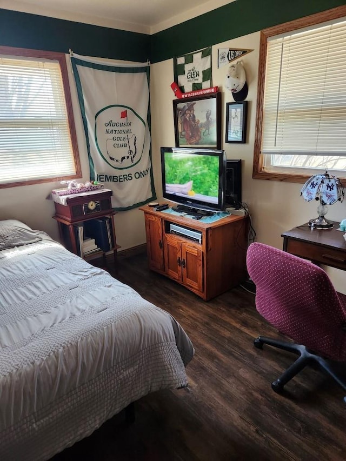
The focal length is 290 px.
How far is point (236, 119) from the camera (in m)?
2.68
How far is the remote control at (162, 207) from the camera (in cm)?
306.3
